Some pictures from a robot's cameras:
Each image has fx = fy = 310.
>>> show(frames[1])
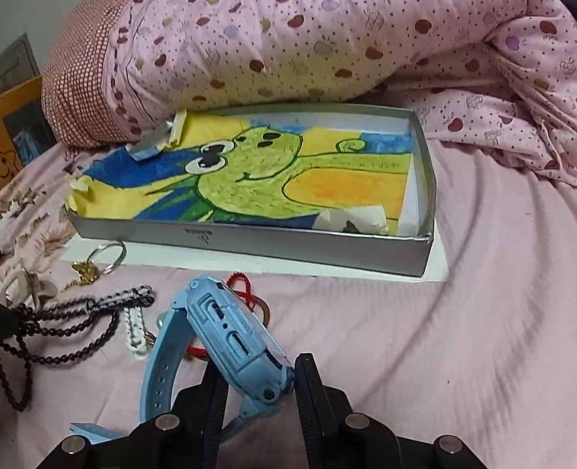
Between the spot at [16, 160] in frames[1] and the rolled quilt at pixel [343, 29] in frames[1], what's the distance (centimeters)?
around 66.8 cm
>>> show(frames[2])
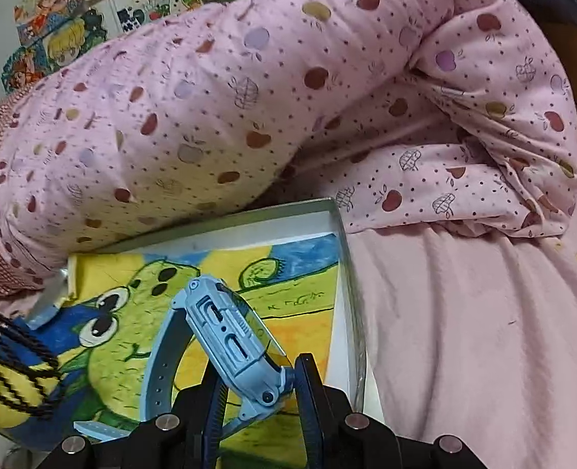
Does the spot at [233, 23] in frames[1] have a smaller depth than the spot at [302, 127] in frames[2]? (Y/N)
N
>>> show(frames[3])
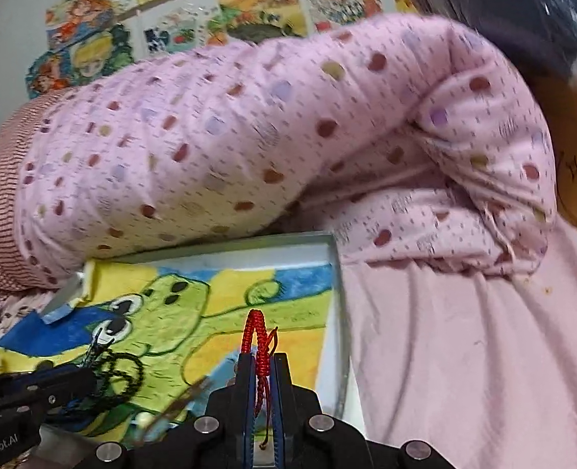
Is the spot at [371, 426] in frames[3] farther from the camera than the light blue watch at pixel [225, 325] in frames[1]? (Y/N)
Y
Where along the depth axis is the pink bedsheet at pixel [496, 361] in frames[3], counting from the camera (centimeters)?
around 17.0 cm
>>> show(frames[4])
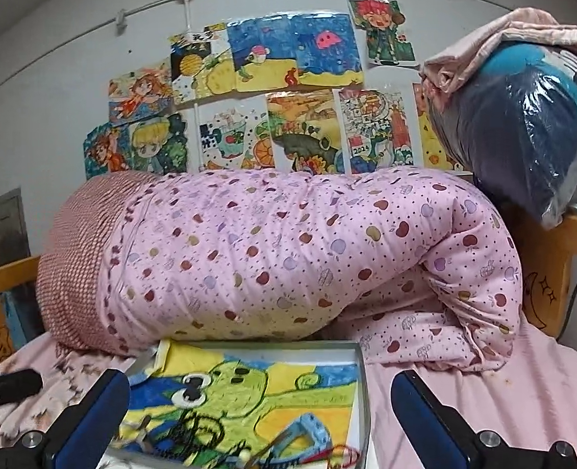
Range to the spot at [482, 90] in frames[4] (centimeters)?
around 41.1 cm
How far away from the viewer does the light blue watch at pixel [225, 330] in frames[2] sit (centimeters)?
around 9.7 cm
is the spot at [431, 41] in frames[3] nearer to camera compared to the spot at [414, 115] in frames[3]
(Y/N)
Y
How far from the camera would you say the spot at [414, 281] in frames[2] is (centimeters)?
around 21.7 cm
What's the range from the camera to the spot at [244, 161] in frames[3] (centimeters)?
around 27.4 cm
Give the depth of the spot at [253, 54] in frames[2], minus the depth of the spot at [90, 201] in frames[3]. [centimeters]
-10.9 cm
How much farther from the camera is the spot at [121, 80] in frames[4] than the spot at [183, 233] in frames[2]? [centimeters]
78.5 cm
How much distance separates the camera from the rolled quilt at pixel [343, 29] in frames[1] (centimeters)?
around 27.8 cm
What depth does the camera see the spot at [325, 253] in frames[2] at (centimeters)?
around 27.2 cm
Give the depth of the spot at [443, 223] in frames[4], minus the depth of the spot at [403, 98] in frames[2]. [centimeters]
10.2 cm
